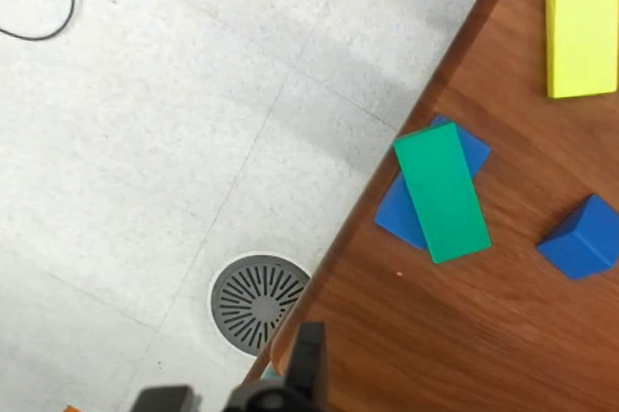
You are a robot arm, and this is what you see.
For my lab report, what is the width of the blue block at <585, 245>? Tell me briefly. 4.0 centimetres, roughly.
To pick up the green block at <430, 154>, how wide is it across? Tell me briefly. About 2.7 centimetres.
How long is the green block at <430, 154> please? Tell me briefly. Looks like 5.9 centimetres.
